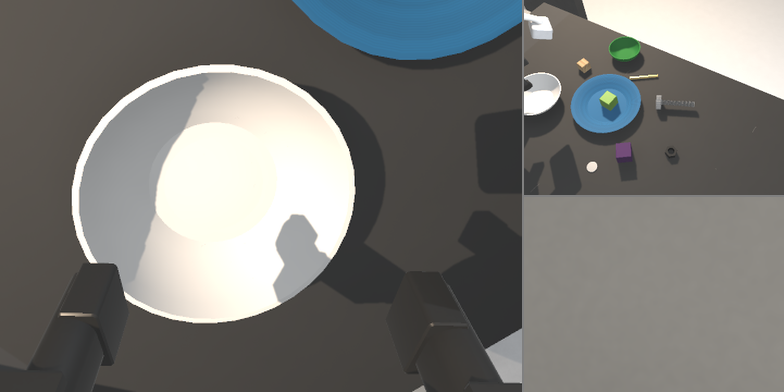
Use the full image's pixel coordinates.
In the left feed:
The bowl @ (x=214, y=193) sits 214 millimeters from the camera.
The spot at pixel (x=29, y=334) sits 231 millimeters from the camera.
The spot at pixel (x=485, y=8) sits 192 millimeters from the camera.
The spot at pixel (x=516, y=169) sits 259 millimeters from the camera.
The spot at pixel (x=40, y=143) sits 186 millimeters from the camera.
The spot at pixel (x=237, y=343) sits 271 millimeters from the camera.
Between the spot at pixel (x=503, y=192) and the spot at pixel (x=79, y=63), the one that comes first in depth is the spot at pixel (x=79, y=63).
